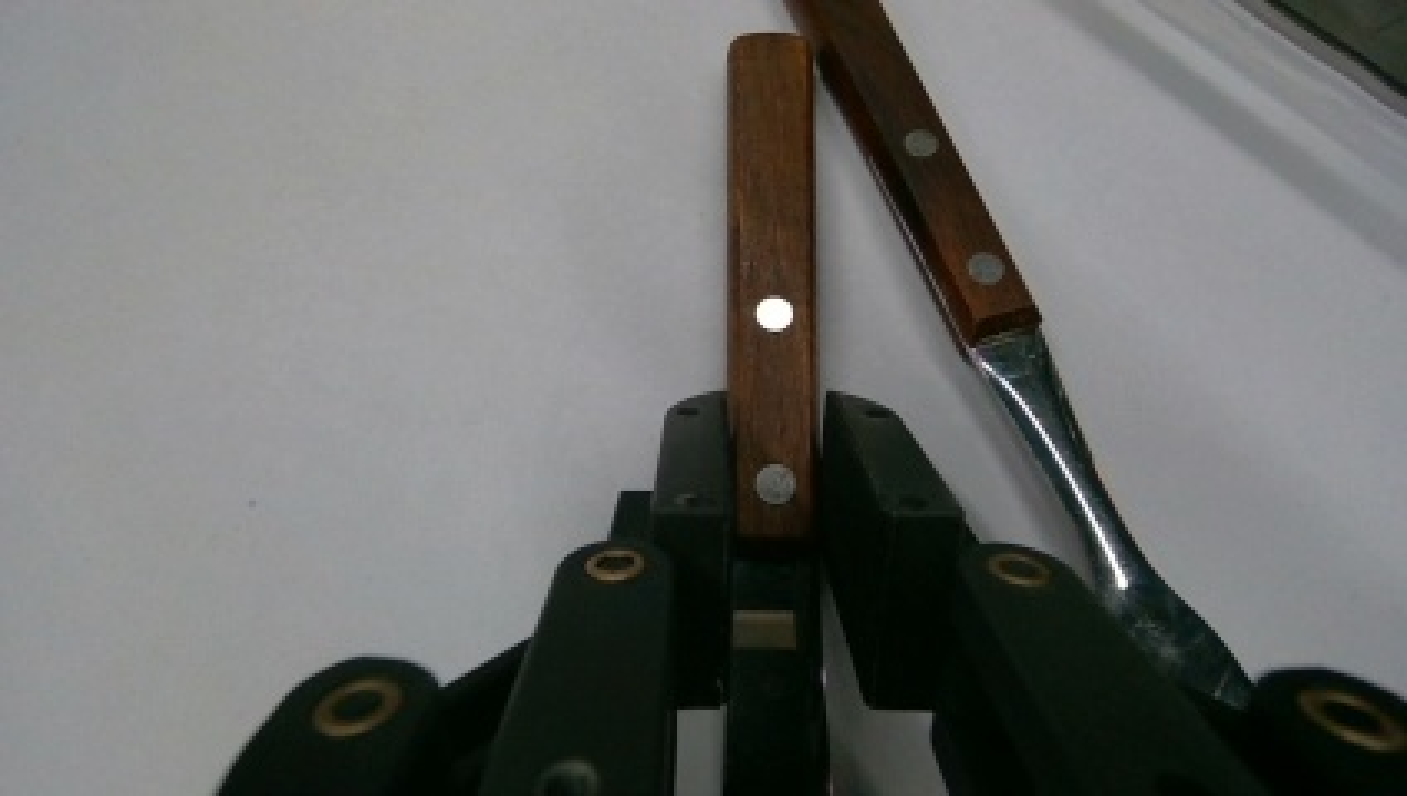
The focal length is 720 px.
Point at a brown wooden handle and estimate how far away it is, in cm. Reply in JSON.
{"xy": [867, 71], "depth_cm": 13.0}
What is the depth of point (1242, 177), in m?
0.133
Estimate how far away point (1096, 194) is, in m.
0.132
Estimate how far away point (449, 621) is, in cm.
10.5
